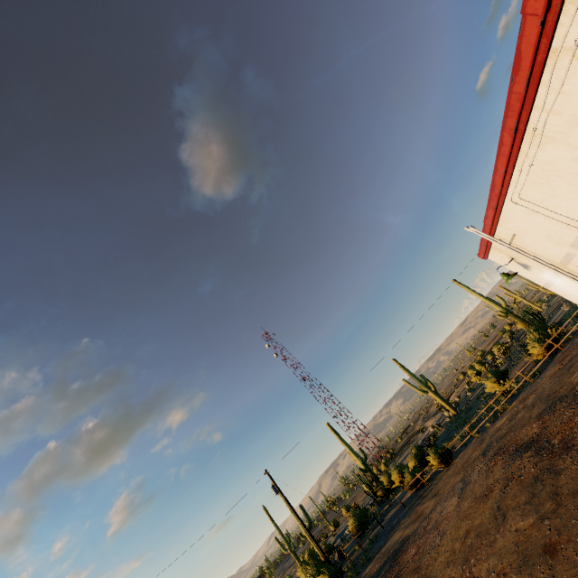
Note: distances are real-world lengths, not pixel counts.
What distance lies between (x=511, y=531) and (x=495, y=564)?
3.22 ft

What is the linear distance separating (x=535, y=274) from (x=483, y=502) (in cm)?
865

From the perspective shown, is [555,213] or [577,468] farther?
[577,468]

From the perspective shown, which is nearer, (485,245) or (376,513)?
(485,245)

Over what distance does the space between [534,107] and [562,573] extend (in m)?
8.34

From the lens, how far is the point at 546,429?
34.7 ft

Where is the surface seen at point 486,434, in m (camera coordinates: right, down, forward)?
(12.05, 8.90, 17.64)

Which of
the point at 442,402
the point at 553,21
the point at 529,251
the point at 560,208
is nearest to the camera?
the point at 553,21

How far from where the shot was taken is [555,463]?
8484 millimetres

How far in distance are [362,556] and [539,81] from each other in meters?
25.3

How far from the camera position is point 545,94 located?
10.2 feet

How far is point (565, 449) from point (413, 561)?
8.16 meters

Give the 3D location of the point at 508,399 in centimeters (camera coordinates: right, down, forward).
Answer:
(1517, 763, 1994)

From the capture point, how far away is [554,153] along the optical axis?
12.3 feet

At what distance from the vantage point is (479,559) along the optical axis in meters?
8.16

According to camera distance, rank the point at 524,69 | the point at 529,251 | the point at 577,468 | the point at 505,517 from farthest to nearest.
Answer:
1. the point at 505,517
2. the point at 577,468
3. the point at 529,251
4. the point at 524,69

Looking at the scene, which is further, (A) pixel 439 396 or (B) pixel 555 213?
(A) pixel 439 396

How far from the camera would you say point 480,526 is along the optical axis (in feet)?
31.2

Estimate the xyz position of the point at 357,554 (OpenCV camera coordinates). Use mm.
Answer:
(5327, 20708, 22578)

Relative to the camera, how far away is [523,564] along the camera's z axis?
659 centimetres

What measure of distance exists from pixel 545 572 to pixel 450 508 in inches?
321

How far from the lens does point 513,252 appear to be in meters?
7.41

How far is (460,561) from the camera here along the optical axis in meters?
8.94
